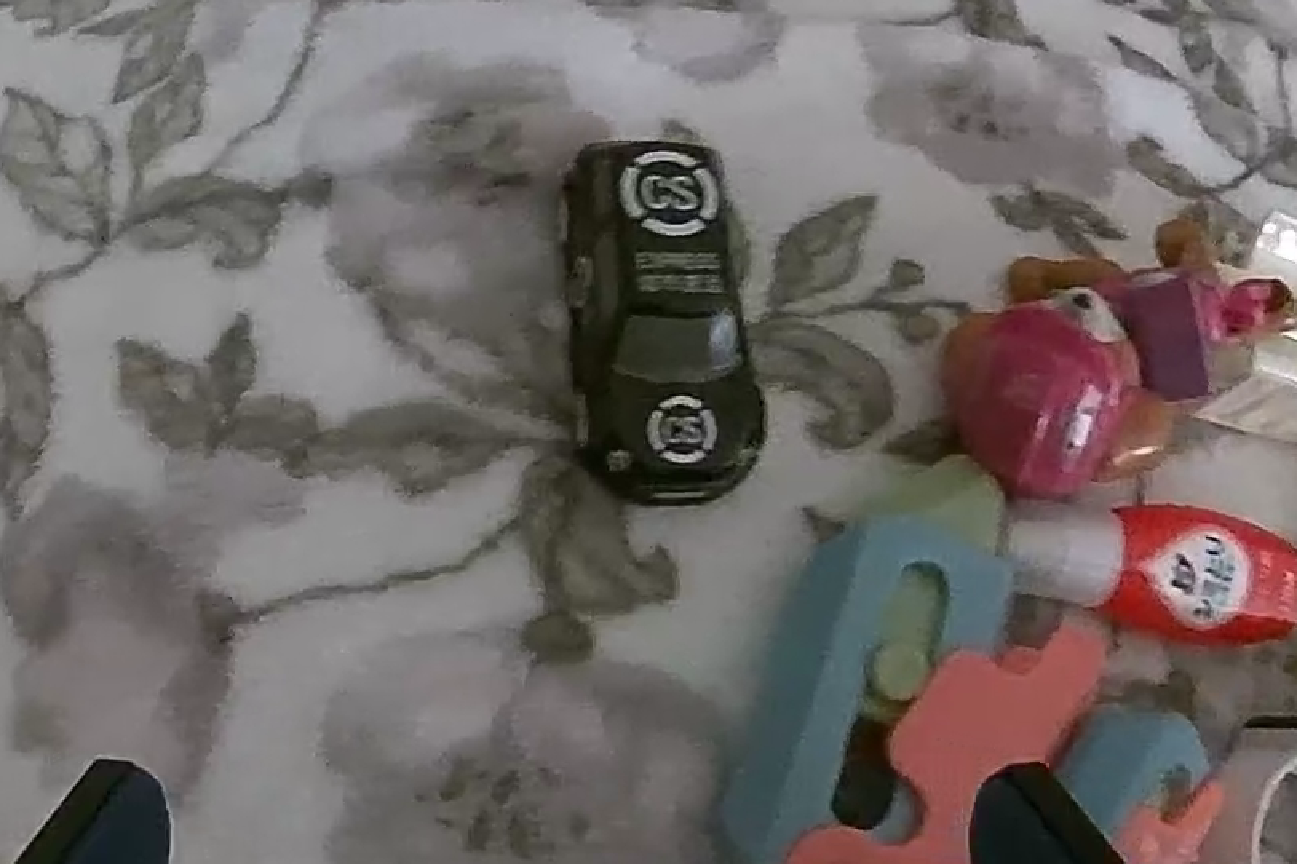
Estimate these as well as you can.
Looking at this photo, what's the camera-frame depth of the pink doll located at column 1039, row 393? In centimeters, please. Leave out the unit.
16.0
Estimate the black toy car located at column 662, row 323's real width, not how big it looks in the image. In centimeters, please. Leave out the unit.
3.3
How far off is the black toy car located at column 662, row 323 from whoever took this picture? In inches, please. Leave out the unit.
6.6
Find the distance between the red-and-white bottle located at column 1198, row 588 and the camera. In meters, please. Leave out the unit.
0.165
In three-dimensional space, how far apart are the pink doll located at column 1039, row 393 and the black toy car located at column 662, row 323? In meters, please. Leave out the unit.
0.069
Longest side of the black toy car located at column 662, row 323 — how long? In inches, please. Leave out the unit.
2.7
